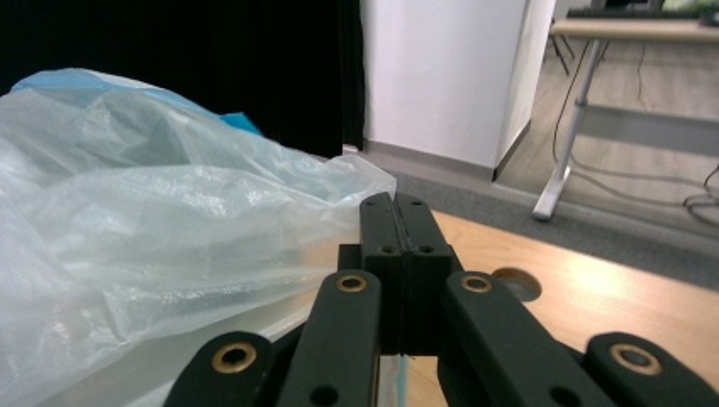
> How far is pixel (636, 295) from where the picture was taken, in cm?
35.9 cm
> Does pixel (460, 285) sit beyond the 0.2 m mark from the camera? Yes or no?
no
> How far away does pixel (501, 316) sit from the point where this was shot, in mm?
61 mm
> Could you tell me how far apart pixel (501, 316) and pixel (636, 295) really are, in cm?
39.5 cm
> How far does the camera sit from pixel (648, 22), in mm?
1169 mm
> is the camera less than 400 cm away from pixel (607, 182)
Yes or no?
yes
